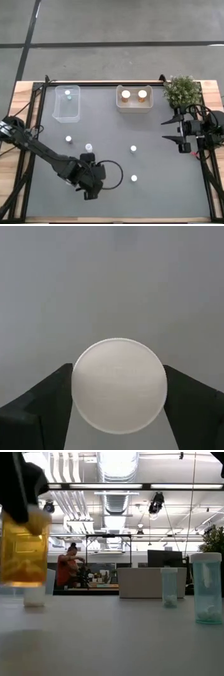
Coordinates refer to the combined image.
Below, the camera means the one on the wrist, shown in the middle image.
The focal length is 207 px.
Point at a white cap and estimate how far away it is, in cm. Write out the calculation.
Pixel: (119, 384)
Edges: (119, 338), (119, 434)
Apparent span = 434 - 338 = 96 px
Real span ≈ 4.5 cm
Distance from the camera = focal length * real span / apparent span = 207 * 4.5 / 96 = 9.7 cm
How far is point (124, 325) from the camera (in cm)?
20.0
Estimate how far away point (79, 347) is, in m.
0.200
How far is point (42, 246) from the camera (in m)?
0.204
